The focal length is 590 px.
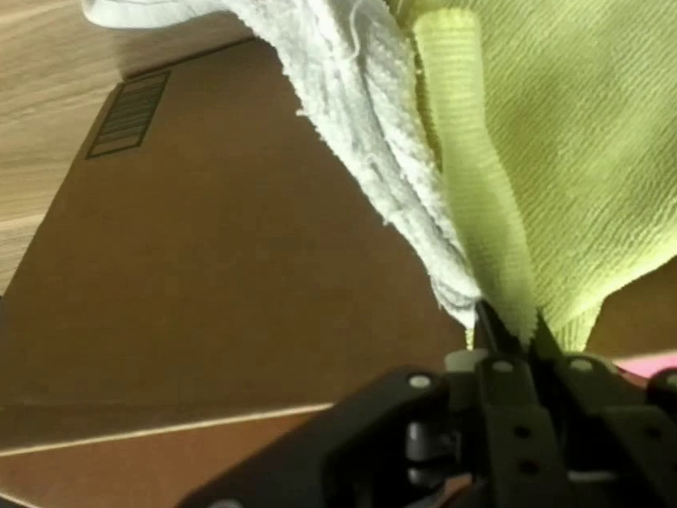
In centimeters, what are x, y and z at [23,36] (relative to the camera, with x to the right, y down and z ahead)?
(-20.8, -14.4, 42.0)

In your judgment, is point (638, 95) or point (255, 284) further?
point (255, 284)

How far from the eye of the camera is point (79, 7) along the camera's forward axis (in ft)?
1.31

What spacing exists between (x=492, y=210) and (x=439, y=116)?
2.9 centimetres

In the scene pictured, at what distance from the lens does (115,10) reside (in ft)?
1.29

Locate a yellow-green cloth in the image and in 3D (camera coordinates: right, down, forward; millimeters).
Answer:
[624, 126], at (78, -35, 155)

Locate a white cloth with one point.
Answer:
(357, 112)

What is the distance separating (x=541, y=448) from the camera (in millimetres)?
90

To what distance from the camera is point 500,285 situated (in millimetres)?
146

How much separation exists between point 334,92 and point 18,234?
0.51m

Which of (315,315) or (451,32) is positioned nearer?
(451,32)

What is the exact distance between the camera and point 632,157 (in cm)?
15.2

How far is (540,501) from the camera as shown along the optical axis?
3.02 inches

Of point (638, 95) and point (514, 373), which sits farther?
point (638, 95)

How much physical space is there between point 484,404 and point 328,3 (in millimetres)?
114

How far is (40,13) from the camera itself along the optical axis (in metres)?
0.41

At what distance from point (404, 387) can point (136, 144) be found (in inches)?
11.46

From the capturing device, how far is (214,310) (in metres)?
0.24

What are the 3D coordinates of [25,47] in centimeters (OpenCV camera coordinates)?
(-21.0, -14.0, 42.7)
